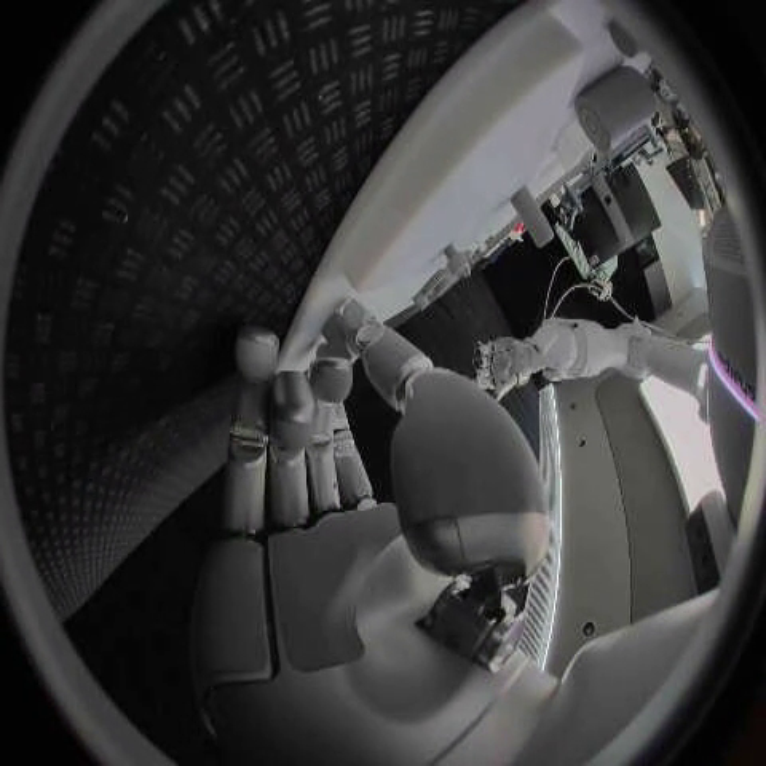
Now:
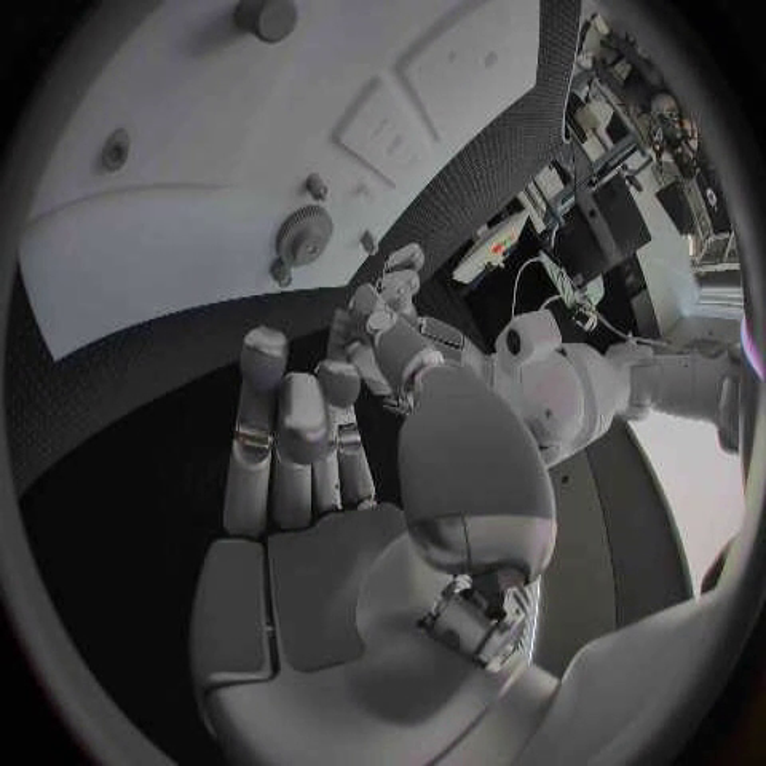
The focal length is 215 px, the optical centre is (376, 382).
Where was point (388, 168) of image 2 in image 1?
[495, 231]
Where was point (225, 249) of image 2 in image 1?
[406, 292]
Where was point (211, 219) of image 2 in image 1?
[416, 278]
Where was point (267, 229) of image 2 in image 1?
[428, 276]
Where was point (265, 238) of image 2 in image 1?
[424, 281]
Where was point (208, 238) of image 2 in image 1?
[406, 288]
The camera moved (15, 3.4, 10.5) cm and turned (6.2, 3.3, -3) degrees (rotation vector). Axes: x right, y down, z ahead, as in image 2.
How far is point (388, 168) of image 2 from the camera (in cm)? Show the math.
Same point in image 1: (495, 231)
Lens distortion: too large to triangulate
Estimated depth: about 17.3 cm
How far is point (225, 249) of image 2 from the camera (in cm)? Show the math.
Same point in image 1: (406, 292)
Lens distortion: too large to triangulate
Estimated depth: about 14.1 cm
